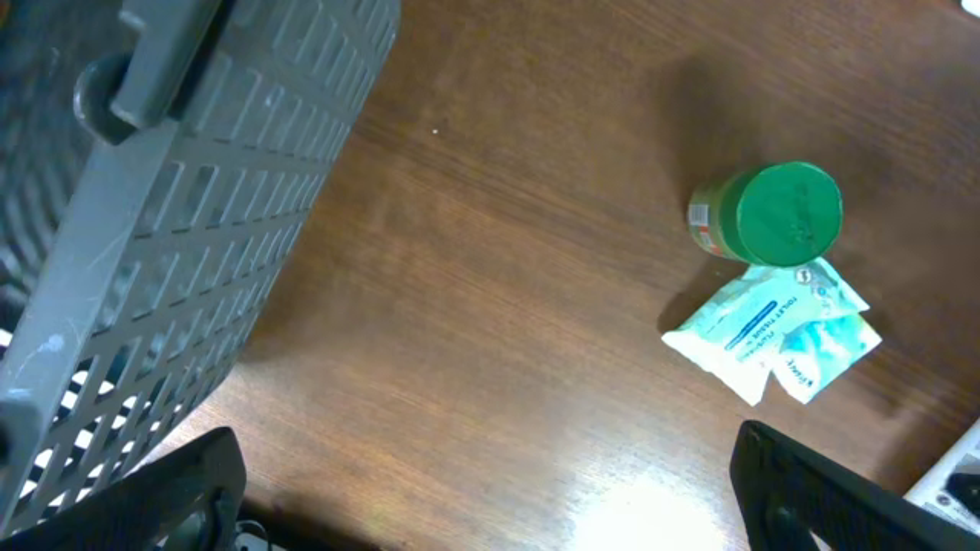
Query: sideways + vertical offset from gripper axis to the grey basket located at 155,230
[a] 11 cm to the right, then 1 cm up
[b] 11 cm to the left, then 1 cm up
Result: b
